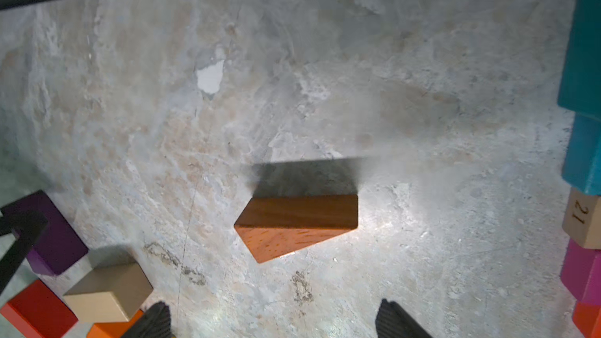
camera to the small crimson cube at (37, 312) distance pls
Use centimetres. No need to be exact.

~25 centimetres

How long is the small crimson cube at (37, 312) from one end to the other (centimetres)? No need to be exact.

~6 centimetres

